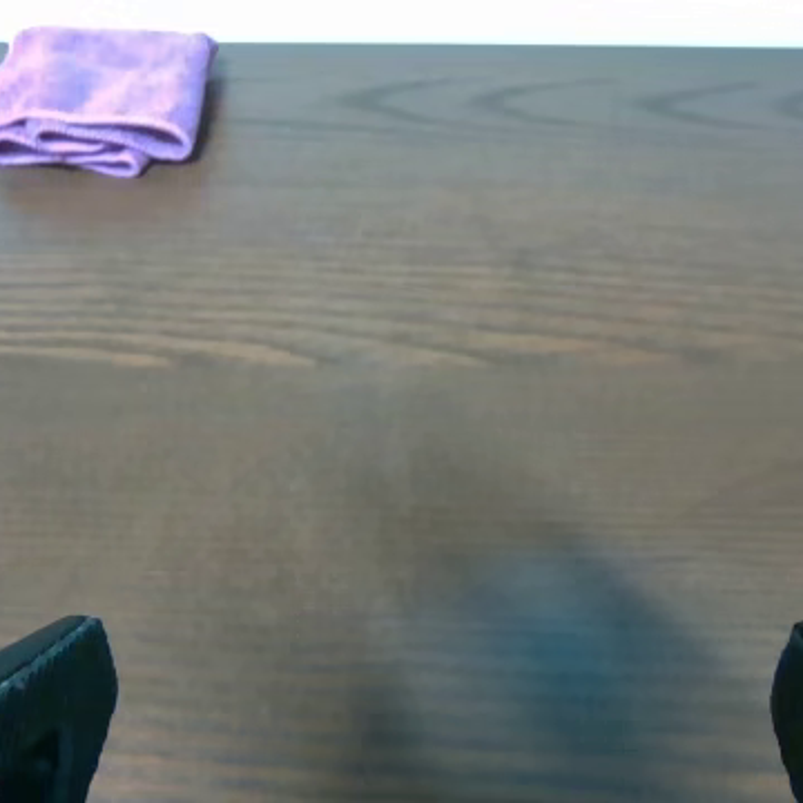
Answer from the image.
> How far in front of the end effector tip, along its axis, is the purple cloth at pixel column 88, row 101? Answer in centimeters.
Approx. 36.6 cm.
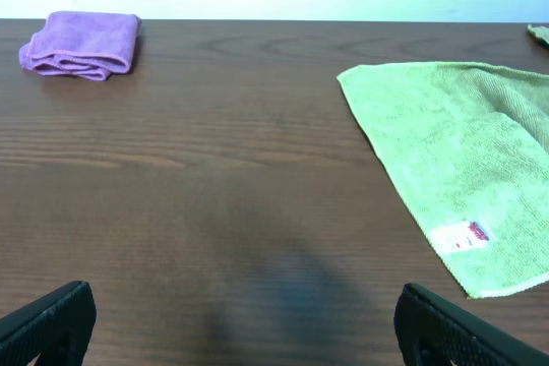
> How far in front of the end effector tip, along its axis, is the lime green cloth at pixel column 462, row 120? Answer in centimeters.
Approx. 29.3 cm.
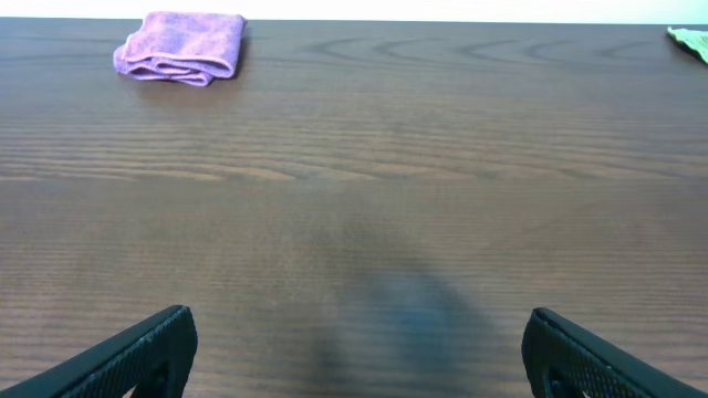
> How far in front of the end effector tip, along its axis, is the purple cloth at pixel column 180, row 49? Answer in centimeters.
Approx. 36.4 cm.
